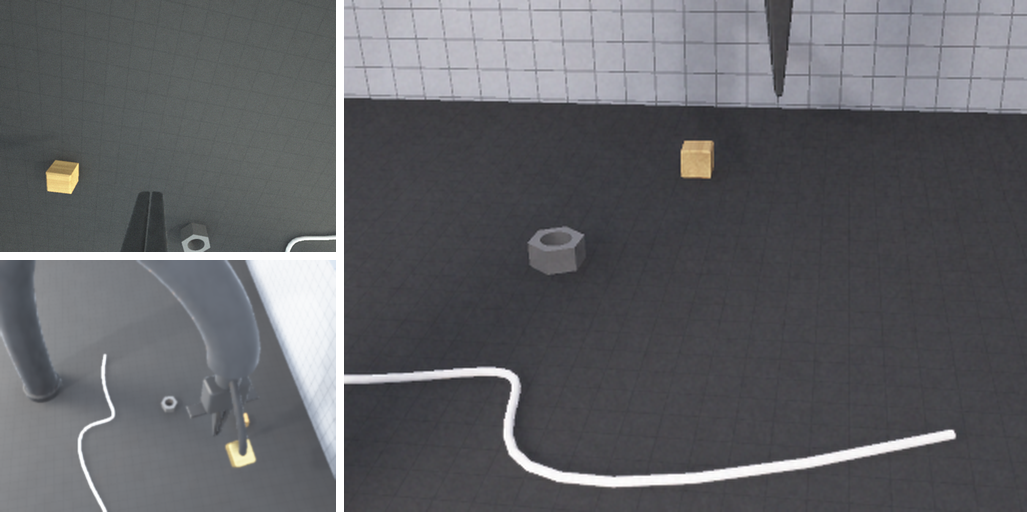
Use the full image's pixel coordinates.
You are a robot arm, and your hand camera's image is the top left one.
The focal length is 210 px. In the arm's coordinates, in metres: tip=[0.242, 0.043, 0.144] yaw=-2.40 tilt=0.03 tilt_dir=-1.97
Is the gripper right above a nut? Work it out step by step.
Nut: pixel (193, 234)
Spot straight below the gripper: (154, 126)
Offset right in the image ~ 0.045 m
Offset up in the image ~ -0.130 m
Image right, in the arm's axes = (cos(yaw), sin(yaw)) = (cos(-2.40), sin(-2.40)) = (-0.737, -0.675)
Image up, in the arm's axes = (-sin(yaw), cos(yaw)) = (0.675, -0.737)
Move = offset right * image right + offset up * image up = 0.045 * (-0.737, -0.675) + (-0.130) * (0.675, -0.737) = (-0.121, 0.065) m
Goal = tip + move = (0.242, 0.043) + (-0.121, 0.065) = (0.121, 0.108) m
Length of the move = sqrt((-0.121)**2 + 0.065**2) = 0.137 m
Lined up (within 0.02 m)? 0.137 >= 0.02, so no
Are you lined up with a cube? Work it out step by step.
Cube: pixel (62, 177)
Spot straight below the gripper: (154, 126)
Offset right in the image ~ -0.087 m
Offset up in the image ~ -0.043 m
Image right, in the arm's axes = (cos(yaw), sin(yaw)) = (cos(-2.40), sin(-2.40)) = (-0.737, -0.675)
Image up, in the arm's axes = (-sin(yaw), cos(yaw)) = (0.675, -0.737)
Move = offset right * image right + offset up * image up = -0.087 * (-0.737, -0.675) + (-0.043) * (0.675, -0.737) = (0.035, 0.090) m
Goal = tip + move = (0.242, 0.043) + (0.035, 0.090) = (0.277, 0.133) m
Length of the move = sqrt(0.035**2 + 0.090**2) = 0.097 m
Lined up (within 0.02 m)? 0.097 >= 0.02, so no
